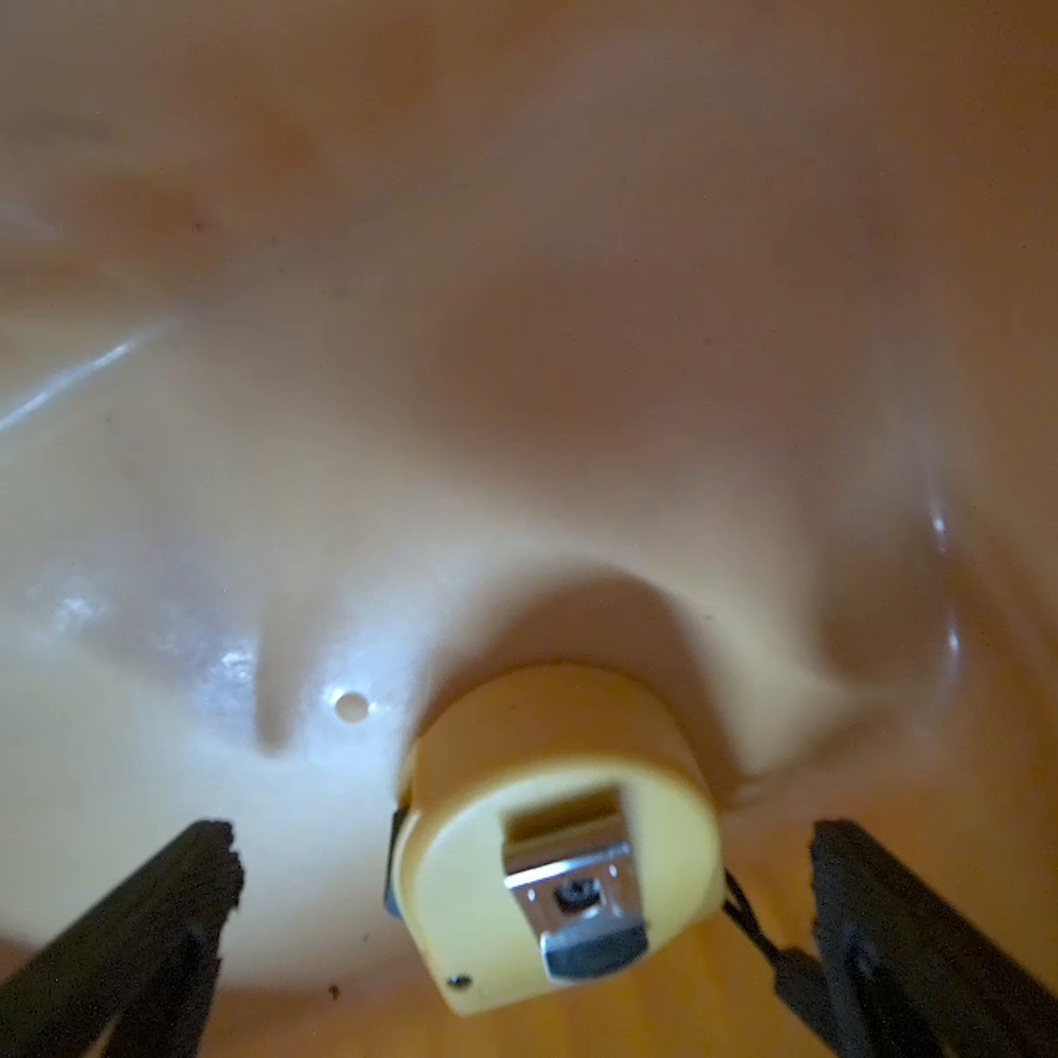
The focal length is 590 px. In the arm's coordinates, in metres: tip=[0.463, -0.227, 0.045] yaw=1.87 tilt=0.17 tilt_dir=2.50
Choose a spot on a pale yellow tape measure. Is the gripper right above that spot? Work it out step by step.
Pale yellow tape measure: at (562, 844)
Going straight down, the gripper lands at: (503, 814)
Gap right in the picture ~ 0.010 m
Gap up in the picture ~ -0.005 m
Picture right, in the arm's axes = (cos(yaw), sin(yaw)) = (cos(1.87), sin(1.87)) = (-0.295, 0.956)
Picture up, in the arm's axes = (-sin(yaw), cos(yaw)) = (-0.956, -0.295)
Move = gap right * picture right + gap up * picture up = 0.010 * (-0.295, 0.956) + (-0.005) * (-0.956, -0.295) = (0.002, 0.011) m
Goal = tip + move = (0.463, -0.227) + (0.002, 0.011) = (0.465, -0.216) m
Length of the move = sqrt(0.002**2 + 0.011**2) = 0.011 m
Lined up (within 0.02 m)? 0.011 < 0.02, so yes
